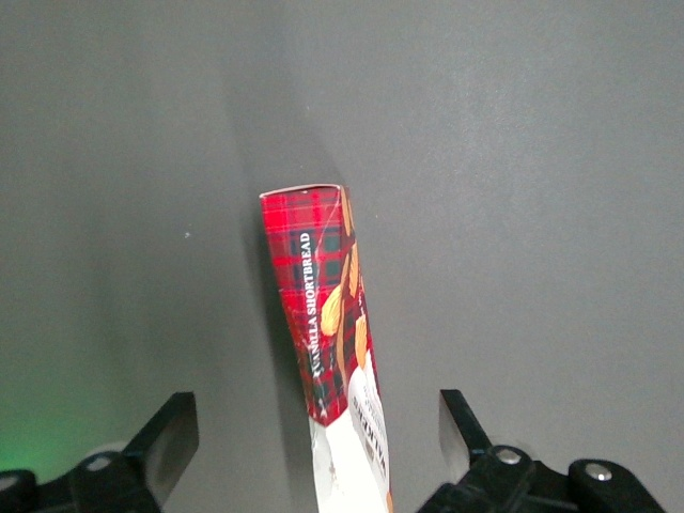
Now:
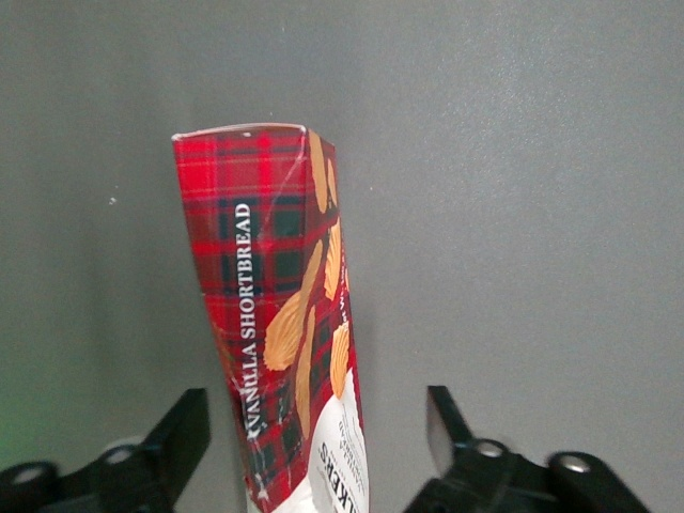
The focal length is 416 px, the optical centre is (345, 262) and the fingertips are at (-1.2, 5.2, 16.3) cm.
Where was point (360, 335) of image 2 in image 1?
[374, 324]
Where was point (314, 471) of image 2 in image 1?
[351, 409]
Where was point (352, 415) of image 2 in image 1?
[371, 384]
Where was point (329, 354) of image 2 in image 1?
[354, 336]
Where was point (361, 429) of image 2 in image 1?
[379, 396]
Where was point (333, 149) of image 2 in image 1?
[349, 190]
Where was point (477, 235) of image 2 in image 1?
[456, 246]
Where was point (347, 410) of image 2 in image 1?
[368, 380]
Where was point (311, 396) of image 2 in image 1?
[345, 362]
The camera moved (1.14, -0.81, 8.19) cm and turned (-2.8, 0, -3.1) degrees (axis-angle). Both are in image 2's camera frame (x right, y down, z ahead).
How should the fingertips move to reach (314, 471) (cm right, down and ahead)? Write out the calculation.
Match in image 1: (351, 409)
Lens distortion: small
Without the rotation = (351, 409) rotated by (2.8, 0, 3.1) degrees = (344, 387)
Parallax in y = 387 − 471 = -84 px
Pixels from centre = 387 − 262 = 125 px
Depth = (focal length × move down − pixels from centre × move ahead) / parallax = (416 × (-0.81) − 125 × 8.19) / (-84) = (-336.96 − 1023.75) / (-84) = -1360.71 / (-84) = 16.2 cm
Right of the camera = (x − centre x) × depth / focal length = (314 − 345) × 16.2 / 416 = -1.2 cm
Down from the camera = (y − centre y) × depth / focal length = (471 − 262) × 16.2 / 416 = 8.1 cm
From the fingertips = (right, down, depth) − fingertips = (-1.2, 8.1, 16.2) − (-1.2, 5.2, 16.3) = (0.0, 2.9, -0.1) cm
If I closed now, would that point be between the fingertips? no
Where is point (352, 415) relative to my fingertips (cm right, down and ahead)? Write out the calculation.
Match in image 1: (371, 384)
Lens distortion: small
Without the rotation = (371, 384) rotated by (2.8, 0, 3.1) degrees = (365, 363)
Parallax in y = 363 − 415 = -52 px
Pixels from centre = 363 − 262 = 101 px
Depth = (focal length × move down − pixels from centre × move ahead) / parallax = (416 × (-0.81) − 101 × 8.19) / (-52) = (-336.96 − 827.19) / (-52) = -1164.15 / (-52) = 22.4 cm
Right of the camera = (x − centre x) × depth / focal length = (352 − 345) × 22.4 / 416 = 0.4 cm
Down from the camera = (y − centre y) × depth / focal length = (415 − 262) × 22.4 / 416 = 8.2 cm
From the fingertips = (right, down, depth) − fingertips = (0.4, 8.2, 22.4) − (-1.2, 5.2, 16.3) = (1.6, 3.0, 6.1) cm
If I closed now, would that point be between the fingertips? no
